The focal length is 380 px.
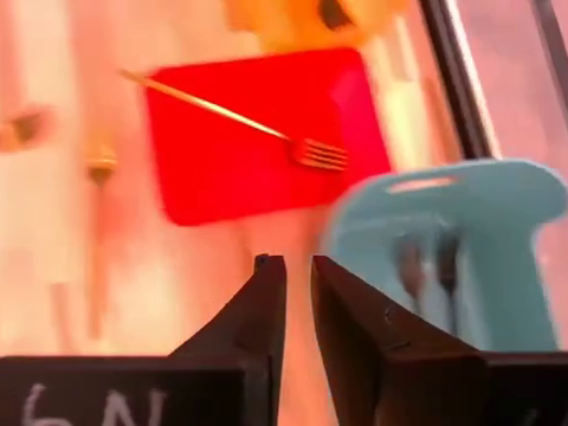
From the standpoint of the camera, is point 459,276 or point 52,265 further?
point 459,276

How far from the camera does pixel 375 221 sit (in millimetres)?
367

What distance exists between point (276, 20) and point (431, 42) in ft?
0.547

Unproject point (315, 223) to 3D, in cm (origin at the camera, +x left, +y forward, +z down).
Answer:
(-2.9, 36.4, 0.9)

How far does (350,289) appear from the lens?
0.085 metres

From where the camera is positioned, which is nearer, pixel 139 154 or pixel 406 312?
pixel 406 312

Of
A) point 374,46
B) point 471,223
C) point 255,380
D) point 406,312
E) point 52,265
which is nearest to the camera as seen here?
point 255,380

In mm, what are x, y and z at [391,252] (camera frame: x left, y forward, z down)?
(-101, 368, 37)

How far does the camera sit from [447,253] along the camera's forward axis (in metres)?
0.375

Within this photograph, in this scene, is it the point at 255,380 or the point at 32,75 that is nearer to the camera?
the point at 255,380

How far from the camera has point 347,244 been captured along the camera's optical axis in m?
0.363

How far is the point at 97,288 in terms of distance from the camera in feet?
1.061

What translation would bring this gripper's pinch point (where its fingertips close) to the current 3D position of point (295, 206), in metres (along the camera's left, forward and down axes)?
(-0.004, 0.253, -0.024)

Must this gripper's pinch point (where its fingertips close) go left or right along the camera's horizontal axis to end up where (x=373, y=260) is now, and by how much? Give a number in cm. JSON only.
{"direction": "right", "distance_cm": 7.7}

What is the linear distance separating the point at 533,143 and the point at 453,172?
1414 millimetres

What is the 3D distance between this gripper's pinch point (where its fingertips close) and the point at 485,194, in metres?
0.260

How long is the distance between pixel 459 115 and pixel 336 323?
37.7cm

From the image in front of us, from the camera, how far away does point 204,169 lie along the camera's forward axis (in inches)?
13.92

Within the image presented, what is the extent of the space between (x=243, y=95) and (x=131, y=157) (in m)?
0.120

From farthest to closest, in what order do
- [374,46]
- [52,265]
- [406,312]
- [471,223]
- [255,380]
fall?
[374,46] → [471,223] → [52,265] → [406,312] → [255,380]

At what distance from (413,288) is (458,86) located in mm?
209

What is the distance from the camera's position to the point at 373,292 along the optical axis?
0.274ft

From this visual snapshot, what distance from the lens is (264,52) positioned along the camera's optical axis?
0.380m

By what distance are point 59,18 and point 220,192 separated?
0.226 metres

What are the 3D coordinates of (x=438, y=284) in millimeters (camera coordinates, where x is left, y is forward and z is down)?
(-146, 371, 68)

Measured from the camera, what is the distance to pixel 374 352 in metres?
0.065

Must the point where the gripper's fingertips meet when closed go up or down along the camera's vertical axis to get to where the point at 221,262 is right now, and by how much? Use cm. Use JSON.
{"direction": "down", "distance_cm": 2.6}
